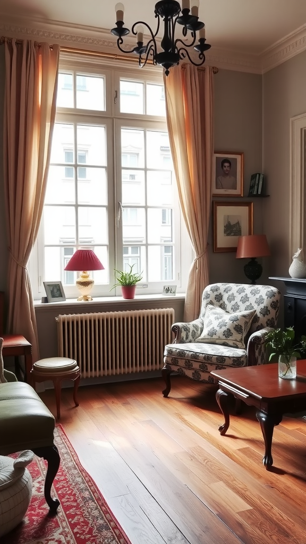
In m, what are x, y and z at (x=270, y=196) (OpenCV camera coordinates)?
(1.30, -0.83, 5.15)

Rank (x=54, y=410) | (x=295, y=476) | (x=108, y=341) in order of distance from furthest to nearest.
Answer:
1. (x=108, y=341)
2. (x=54, y=410)
3. (x=295, y=476)

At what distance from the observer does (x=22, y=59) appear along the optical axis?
4156 mm

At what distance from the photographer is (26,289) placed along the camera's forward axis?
13.7ft

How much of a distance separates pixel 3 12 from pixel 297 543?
4421mm

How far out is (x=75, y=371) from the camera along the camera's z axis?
3.75 m

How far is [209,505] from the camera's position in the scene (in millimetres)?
2381

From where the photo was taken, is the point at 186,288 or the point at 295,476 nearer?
the point at 295,476

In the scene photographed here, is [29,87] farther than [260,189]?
No

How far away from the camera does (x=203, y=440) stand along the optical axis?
3.22 metres

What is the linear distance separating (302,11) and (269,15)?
28 centimetres

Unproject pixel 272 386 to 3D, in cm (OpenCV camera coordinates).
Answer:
(74, 71, 291)

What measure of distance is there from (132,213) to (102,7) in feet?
6.17

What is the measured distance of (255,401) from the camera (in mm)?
2834

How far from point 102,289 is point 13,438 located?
8.58ft

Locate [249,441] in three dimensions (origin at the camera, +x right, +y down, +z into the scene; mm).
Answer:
(660, 1158, 3201)

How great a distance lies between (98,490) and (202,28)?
2.71 m

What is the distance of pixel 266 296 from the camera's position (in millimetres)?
4184

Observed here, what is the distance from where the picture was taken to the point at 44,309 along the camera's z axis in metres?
4.37

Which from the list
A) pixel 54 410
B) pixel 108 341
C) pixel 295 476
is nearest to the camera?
pixel 295 476

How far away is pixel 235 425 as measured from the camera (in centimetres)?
350

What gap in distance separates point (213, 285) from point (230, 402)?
1179 mm
